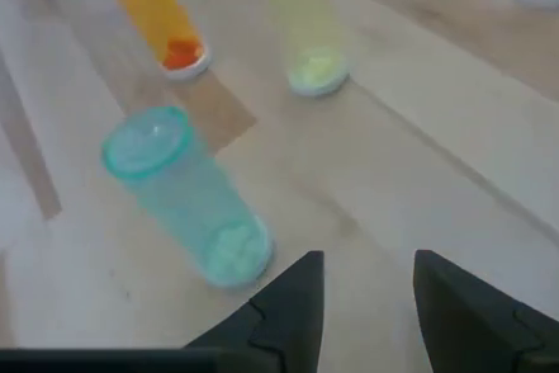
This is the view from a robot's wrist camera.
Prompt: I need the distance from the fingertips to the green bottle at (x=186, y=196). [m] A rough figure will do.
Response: About 0.05 m

